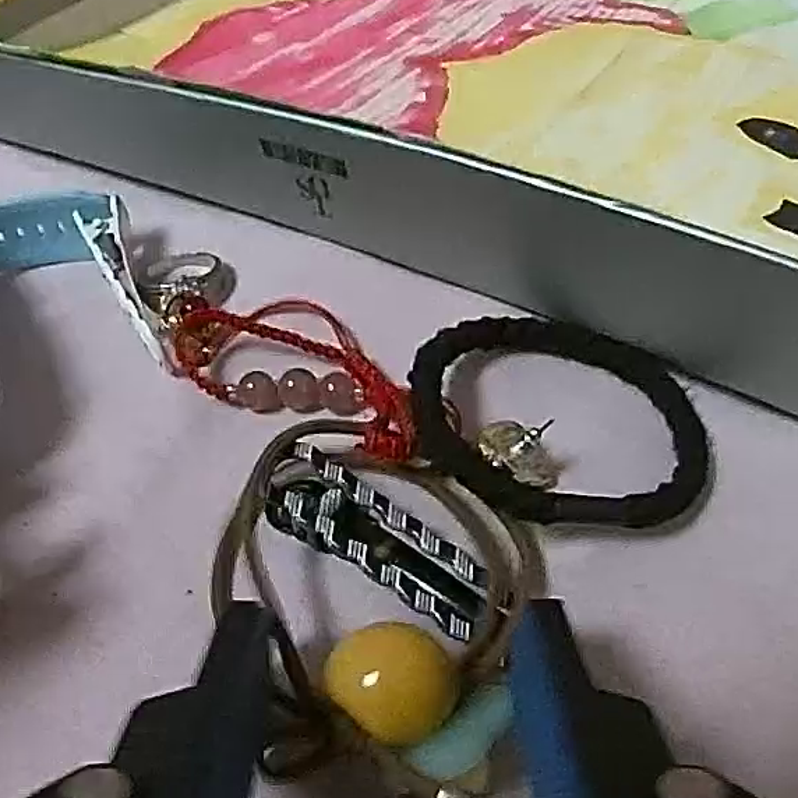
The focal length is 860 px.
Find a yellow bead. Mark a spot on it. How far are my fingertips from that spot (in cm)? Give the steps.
Where the fingertips would meet: at (389, 645), depth ≈ 12.9 cm
Yellow bead: at (391, 677), depth ≈ 11.0 cm
Forward = object depth − fingertip depth = 11.0 − 12.9 = -1.9 cm
Right of the fingertips ≈ 0.0 cm
Down from the fingertips ≈ -0.1 cm
Total distance = √(forward² + right² + down²) = √((-1.9)² + 0.0² + (-0.1)²) = 1.9 cm
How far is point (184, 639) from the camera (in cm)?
14.1
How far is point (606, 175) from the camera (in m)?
0.211
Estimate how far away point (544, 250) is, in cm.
16.3
